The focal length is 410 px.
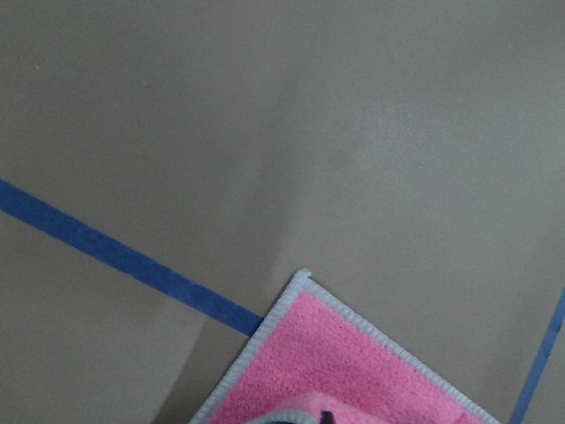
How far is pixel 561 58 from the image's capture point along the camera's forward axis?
24.8 centimetres

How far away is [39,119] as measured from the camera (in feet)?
0.522

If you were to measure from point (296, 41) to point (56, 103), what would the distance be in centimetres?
10.7

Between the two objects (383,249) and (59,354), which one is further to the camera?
(383,249)

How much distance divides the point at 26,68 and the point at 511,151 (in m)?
0.246

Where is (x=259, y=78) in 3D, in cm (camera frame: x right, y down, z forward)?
(-1.0, -6.2, 18.7)

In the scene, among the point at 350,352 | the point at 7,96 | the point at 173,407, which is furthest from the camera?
the point at 350,352

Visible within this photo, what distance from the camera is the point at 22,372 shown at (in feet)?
0.526

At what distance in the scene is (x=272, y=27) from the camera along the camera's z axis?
0.618 ft

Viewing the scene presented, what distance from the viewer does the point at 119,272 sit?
17.1 cm

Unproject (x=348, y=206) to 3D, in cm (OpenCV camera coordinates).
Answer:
(3.3, -0.4, 20.4)

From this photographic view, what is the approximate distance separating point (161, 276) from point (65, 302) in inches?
1.51

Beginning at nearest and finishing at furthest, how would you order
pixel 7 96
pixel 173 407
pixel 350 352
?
pixel 7 96, pixel 173 407, pixel 350 352

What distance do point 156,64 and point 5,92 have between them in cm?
5.8

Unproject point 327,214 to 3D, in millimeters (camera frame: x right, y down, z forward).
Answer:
(22, 0, 201)

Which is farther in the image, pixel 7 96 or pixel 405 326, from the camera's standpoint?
pixel 405 326

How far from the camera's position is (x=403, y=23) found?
0.211 meters

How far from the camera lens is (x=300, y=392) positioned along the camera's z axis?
19.8 cm

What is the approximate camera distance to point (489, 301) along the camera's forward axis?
235mm

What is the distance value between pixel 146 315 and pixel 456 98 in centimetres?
19.3

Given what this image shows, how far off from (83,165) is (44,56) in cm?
4.4

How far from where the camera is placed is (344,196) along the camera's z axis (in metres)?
0.203

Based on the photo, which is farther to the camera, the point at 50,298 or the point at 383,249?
the point at 383,249
